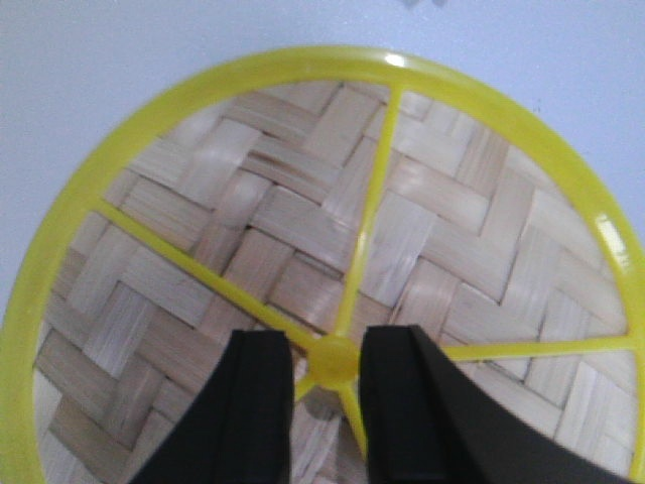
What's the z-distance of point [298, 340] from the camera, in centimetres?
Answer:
approximately 13.7 centimetres
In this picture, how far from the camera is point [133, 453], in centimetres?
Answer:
approximately 13.2 centimetres
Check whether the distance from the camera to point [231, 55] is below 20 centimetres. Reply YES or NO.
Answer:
NO
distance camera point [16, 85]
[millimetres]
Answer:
approximately 325 millimetres
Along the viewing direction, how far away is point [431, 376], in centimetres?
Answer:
approximately 9.0 centimetres
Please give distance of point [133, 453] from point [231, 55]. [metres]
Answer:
approximately 0.264 metres
